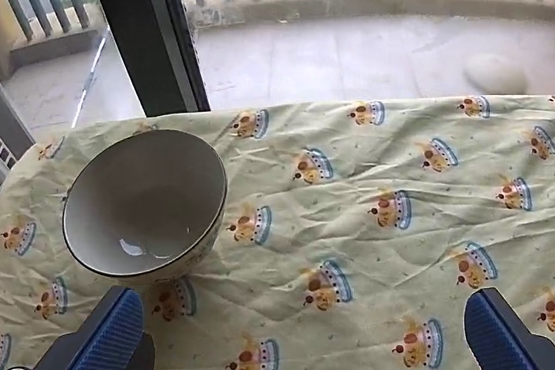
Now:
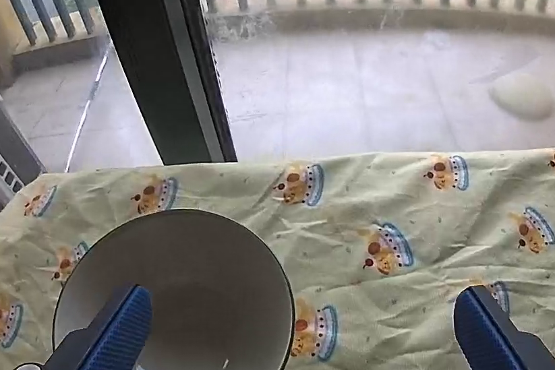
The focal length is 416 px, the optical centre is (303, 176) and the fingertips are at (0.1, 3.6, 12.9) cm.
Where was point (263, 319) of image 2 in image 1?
[207, 205]
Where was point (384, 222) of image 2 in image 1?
[311, 147]
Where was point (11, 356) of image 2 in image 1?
[25, 260]
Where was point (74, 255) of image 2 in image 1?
[75, 180]
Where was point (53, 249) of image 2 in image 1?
[62, 181]
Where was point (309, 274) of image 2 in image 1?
[252, 185]
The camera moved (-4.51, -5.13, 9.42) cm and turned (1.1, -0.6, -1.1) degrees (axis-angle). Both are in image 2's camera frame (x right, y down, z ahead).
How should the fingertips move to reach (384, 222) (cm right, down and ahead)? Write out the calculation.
Same point in image 1: (311, 147)
Lens distortion: small
Corrected for the turn = (311, 147) rotated by (-1.1, 0.6, 1.1) degrees = (316, 155)
Shift in x = 316 − 384 = -68 px
Pixels from centre = 316 − 303 = 13 px
Depth = (focal length × move right − pixels from centre × move ahead) / shift = (416 × (-4.51) − 13 × 9.42) / (-68) = (-1876.16 − 122.46) / (-68) = -1998.62 / (-68) = 29.4 cm
Right of the camera = (x − centre x) × depth / focal length = (384 − 303) × 29.4 / 416 = 5.7 cm
Down from the camera = (y − centre y) × depth / focal length = (222 − 176) × 29.4 / 416 = 3.3 cm
From the fingertips = (right, down, depth) − fingertips = (5.7, 3.3, 29.4) − (0.1, 3.6, 12.9) = (5.6, -0.3, 16.5) cm
If I closed now, would that point be between the fingertips? no
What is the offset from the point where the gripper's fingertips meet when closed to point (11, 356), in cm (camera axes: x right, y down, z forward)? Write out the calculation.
Same point in image 1: (25, 260)
Lens distortion: too large to triangulate
Estimated depth ≈ 22.8 cm
Right of the camera ≈ -21.4 cm
Down from the camera ≈ 13.1 cm
From the fingertips = (right, down, depth) − fingertips = (-21.4, 13.1, 22.8) − (0.1, 3.6, 12.9) = (-21.5, 9.5, 9.9) cm
If I closed now, would that point be between the fingertips? no
